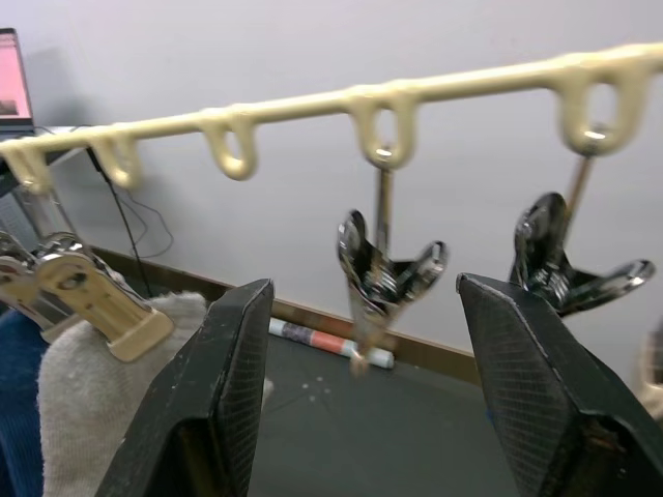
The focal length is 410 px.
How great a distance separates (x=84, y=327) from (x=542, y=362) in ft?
0.490

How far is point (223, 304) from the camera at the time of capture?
85 mm

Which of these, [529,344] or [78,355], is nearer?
[529,344]

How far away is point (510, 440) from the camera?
78mm

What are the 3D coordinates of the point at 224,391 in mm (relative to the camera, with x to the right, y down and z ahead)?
(-17, 23, 64)

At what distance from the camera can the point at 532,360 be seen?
0.070 m

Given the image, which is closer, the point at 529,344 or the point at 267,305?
the point at 529,344

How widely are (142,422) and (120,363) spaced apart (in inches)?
4.07

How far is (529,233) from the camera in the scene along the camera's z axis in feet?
0.417

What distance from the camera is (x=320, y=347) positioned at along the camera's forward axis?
109.8cm

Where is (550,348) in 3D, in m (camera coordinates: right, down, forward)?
(0.037, 0.017, 0.068)

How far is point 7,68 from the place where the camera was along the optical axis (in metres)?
0.934

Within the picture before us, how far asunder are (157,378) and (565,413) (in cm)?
6.6

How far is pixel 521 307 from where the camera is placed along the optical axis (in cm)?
7.8

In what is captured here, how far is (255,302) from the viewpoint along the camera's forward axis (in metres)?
0.087

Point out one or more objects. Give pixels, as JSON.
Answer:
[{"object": "bare metal clip", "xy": [386, 271]}]

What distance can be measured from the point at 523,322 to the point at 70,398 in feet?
0.480
